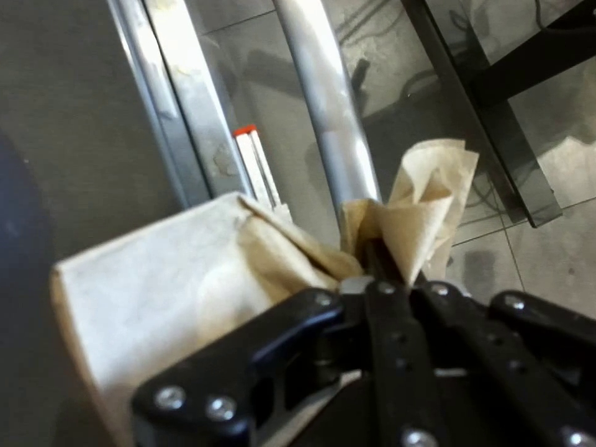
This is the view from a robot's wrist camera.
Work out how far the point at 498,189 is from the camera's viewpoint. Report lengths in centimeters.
About 100.9 centimeters from the camera.
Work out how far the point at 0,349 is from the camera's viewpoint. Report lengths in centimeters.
About 13.8 centimeters from the camera.
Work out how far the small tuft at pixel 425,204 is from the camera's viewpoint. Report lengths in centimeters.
About 13.5 centimeters from the camera.
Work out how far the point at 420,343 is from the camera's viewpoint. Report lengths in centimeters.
About 9.6 centimeters from the camera.
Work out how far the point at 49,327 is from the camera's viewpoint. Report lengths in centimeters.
About 13.8 centimeters from the camera.
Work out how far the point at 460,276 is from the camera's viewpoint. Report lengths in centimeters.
About 102.1 centimeters from the camera.
